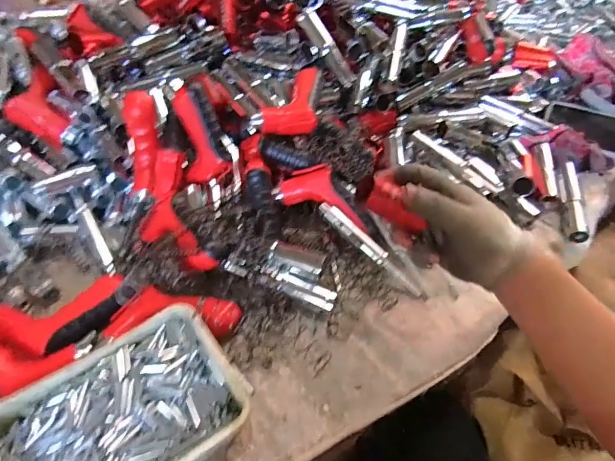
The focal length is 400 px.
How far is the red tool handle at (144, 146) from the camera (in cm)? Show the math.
Opposite edges: (135, 90), (150, 191)
Actual size ≈ 12.9 cm
Size in the image = √((150 - 135)² + (191 - 90)²) = 102 px
Depth = focal length × actual size / size in the image = 400 × 12.9 / 102 = 50.6 cm
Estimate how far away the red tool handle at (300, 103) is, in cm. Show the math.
Opposite edges: (303, 68), (303, 134)
Actual size ≈ 9.0 cm
Size in the image = 134 - 68 = 66 px
Depth = focal length × actual size / size in the image = 400 × 9.0 / 66 = 54.5 cm
